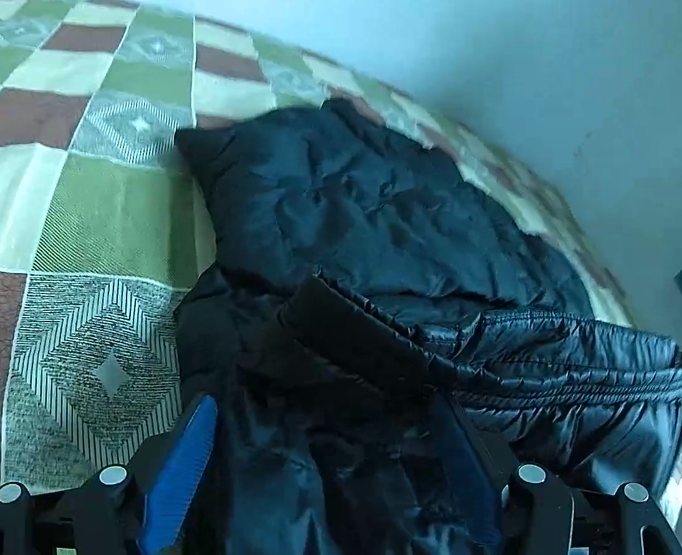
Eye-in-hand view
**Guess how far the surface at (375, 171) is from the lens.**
336 mm or so.

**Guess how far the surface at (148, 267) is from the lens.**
196 mm or so.

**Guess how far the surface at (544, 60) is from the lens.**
787 mm or so.

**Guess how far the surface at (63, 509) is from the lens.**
55 mm or so.

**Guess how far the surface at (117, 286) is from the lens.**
178 mm or so.

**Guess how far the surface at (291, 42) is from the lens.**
645 mm or so.

